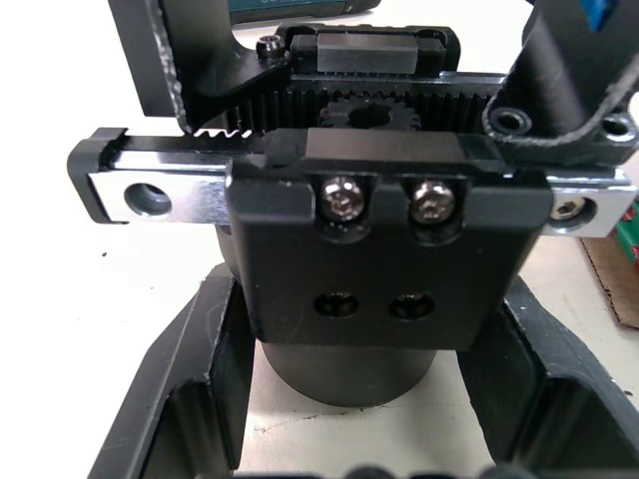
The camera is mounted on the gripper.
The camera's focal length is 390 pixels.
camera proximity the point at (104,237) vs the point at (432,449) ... point at (432,449)
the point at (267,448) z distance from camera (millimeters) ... 85
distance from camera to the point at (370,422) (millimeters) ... 89
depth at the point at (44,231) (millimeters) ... 131
